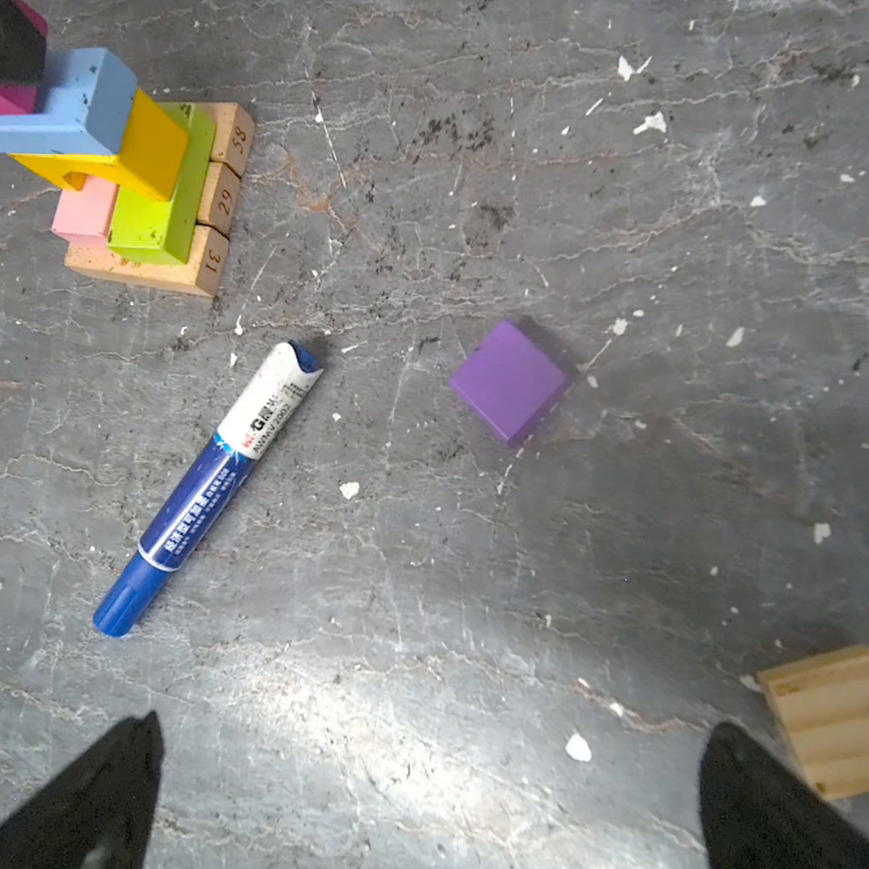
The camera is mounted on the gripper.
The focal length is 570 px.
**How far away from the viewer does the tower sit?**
About 8.4 inches.

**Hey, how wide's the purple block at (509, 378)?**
About 1.2 inches, judging by the image.

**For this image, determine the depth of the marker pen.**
8.5 inches or so.

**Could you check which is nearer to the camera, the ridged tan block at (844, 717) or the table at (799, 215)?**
That would be the ridged tan block.

